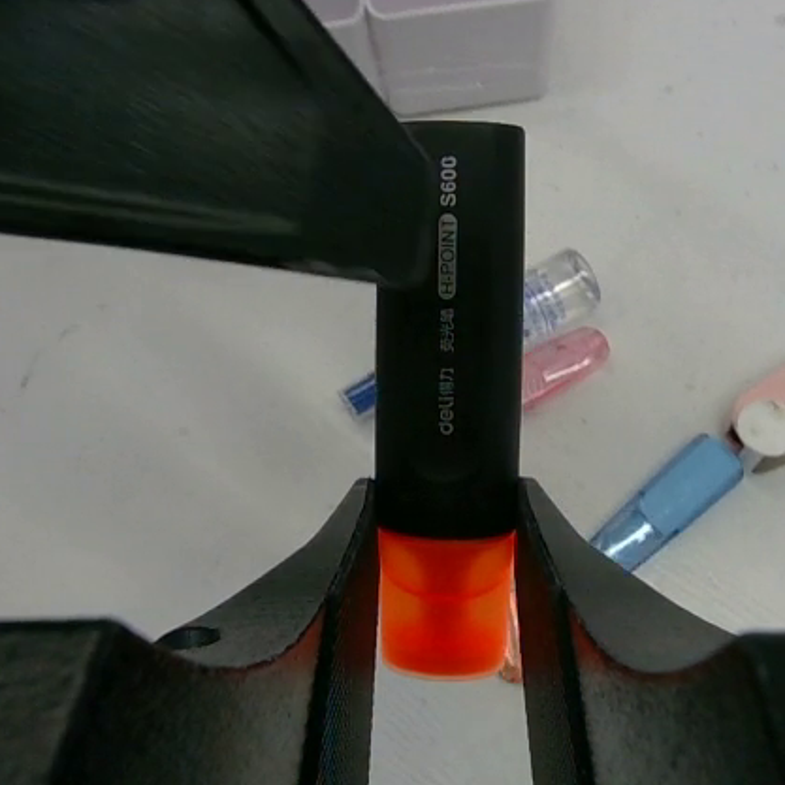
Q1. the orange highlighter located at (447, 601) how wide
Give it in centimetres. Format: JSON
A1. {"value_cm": 2.5}

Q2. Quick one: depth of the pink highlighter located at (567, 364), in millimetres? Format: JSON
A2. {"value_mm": 347}

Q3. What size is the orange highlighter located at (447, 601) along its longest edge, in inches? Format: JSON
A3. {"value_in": 4.0}

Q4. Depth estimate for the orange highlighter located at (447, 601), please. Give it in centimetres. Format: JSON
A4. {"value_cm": 13.9}

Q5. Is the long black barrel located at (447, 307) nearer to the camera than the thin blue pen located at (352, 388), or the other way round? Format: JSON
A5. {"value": "long black barrel"}

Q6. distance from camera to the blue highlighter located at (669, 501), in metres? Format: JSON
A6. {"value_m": 0.315}

